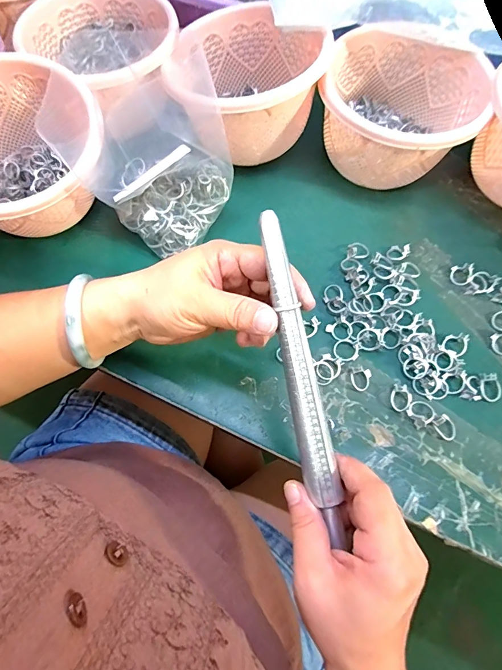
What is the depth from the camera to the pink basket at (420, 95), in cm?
36.0
